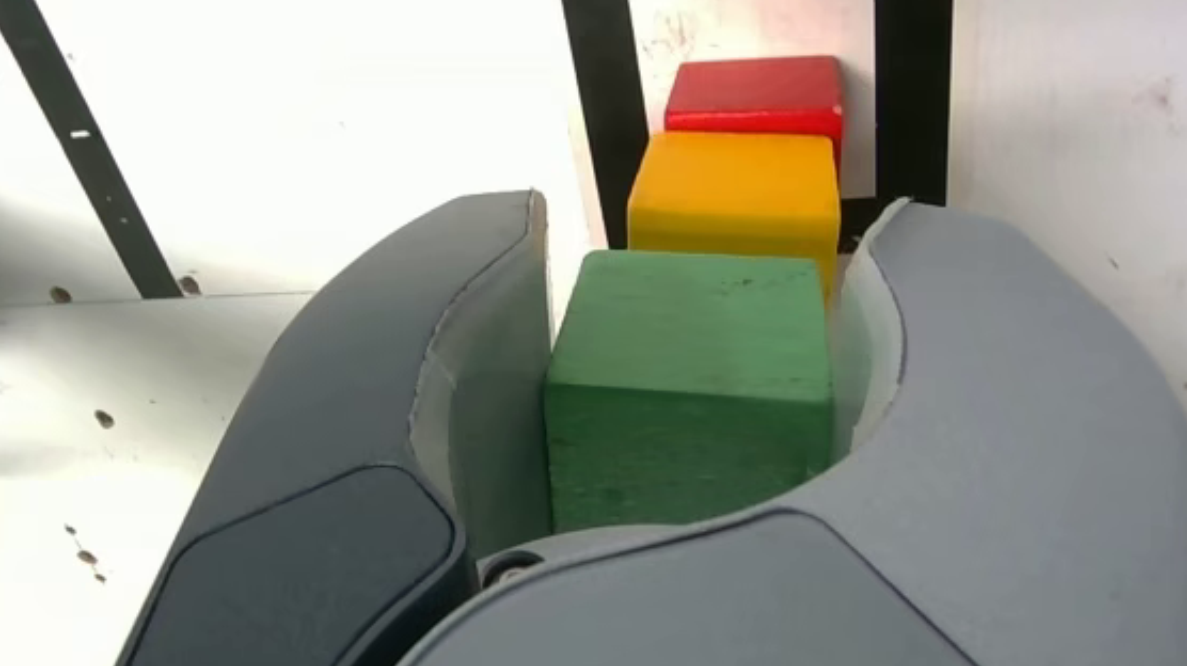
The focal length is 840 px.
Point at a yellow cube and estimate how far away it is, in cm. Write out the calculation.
Position in the image: (714, 191)
Opposite edges: (631, 200), (837, 218)
Span in pixels = √((837 - 631)² + (218 - 200)²) = 207 px
Actual span ≈ 3.9 cm
Distance = focal length × actual span / span in pixels = 840 × 3.9 / 207 = 15.8 cm
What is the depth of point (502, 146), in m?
0.254
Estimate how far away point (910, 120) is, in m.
0.221
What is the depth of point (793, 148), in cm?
18.1
